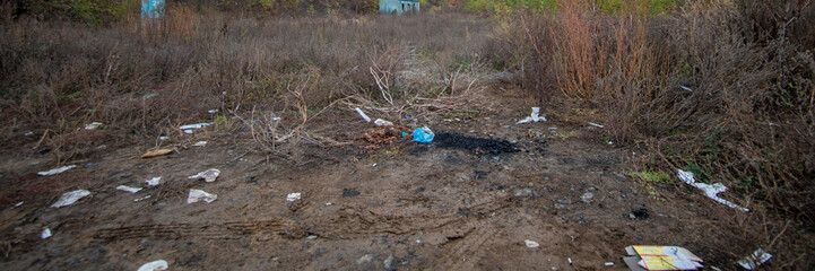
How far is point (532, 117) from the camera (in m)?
4.328
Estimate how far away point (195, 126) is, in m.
4.215
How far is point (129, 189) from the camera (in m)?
2.820
